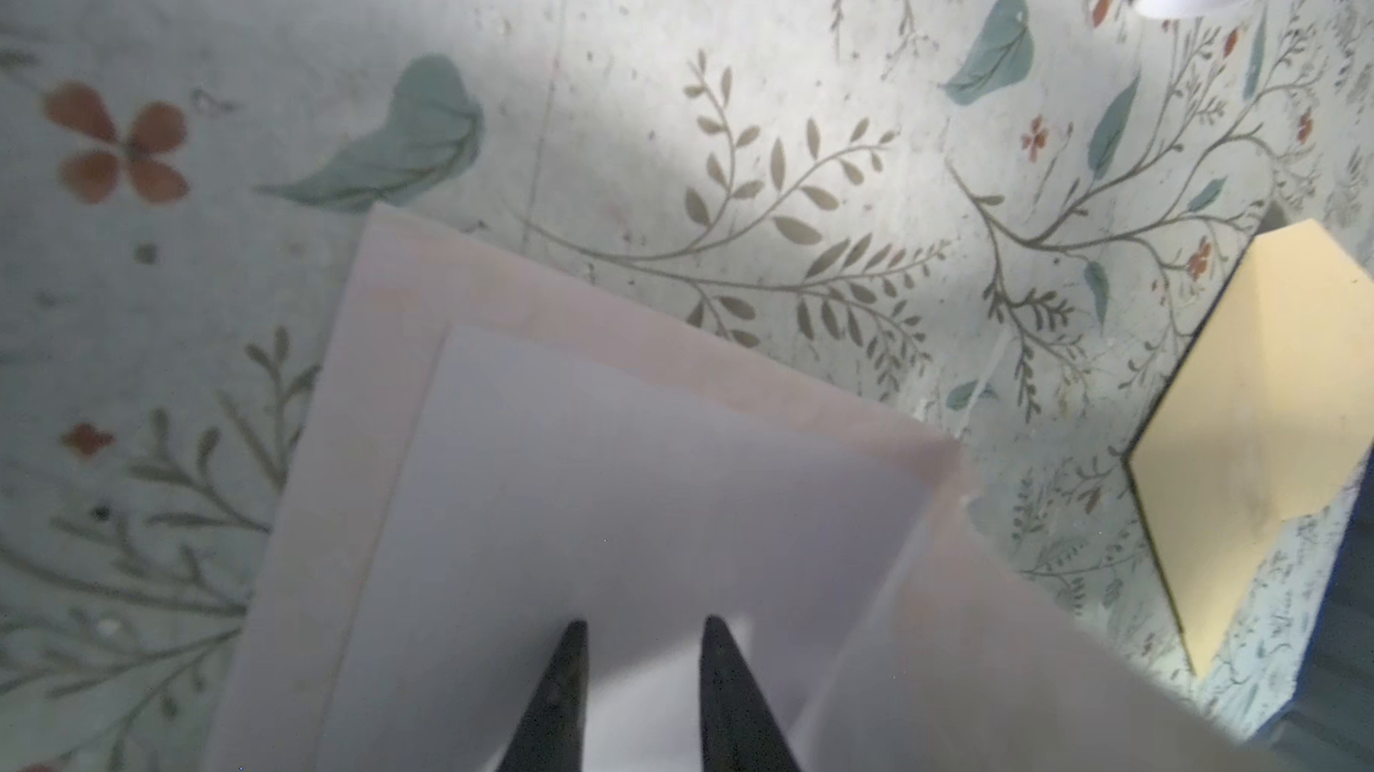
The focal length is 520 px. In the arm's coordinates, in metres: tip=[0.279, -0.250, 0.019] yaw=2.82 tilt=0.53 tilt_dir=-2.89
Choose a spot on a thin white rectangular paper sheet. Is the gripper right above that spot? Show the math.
Thin white rectangular paper sheet: at (623, 491)
Where the gripper would land: (621, 629)
Offset right in the image ~ 0.001 m
Offset up in the image ~ 0.027 m
Image right, in the arm's axes = (cos(yaw), sin(yaw)) = (cos(2.82), sin(2.82)) = (-0.949, 0.316)
Image up, in the arm's axes = (-sin(yaw), cos(yaw)) = (-0.316, -0.949)
Move = offset right * image right + offset up * image up = 0.001 * (-0.949, 0.316) + 0.027 * (-0.316, -0.949) = (-0.009, -0.025) m
New position = tip + move = (0.279, -0.250) + (-0.009, -0.025) = (0.270, -0.275) m
Length of the move = sqrt((-0.009)**2 + (-0.025)**2) = 0.027 m
Lined up (within 0.02 m)? 0.027 >= 0.02, so no
